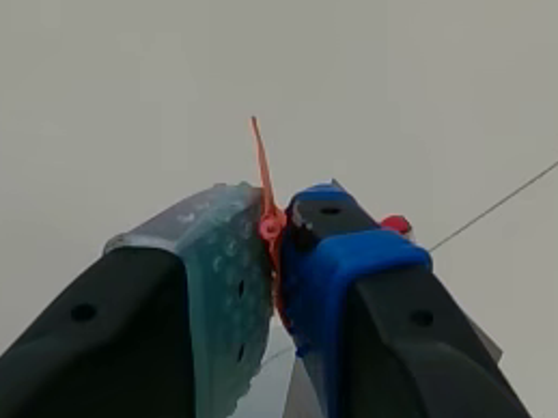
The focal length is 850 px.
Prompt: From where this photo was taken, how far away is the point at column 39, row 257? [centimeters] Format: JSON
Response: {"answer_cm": 31.8}

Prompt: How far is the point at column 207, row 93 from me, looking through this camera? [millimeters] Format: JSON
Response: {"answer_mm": 367}

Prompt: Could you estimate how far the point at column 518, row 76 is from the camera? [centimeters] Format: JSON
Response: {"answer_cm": 36.8}

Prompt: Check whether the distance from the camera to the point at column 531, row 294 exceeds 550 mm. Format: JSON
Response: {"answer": false}

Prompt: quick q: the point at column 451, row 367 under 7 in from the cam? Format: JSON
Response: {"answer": true}

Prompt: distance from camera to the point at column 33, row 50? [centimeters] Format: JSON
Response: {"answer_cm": 38.4}

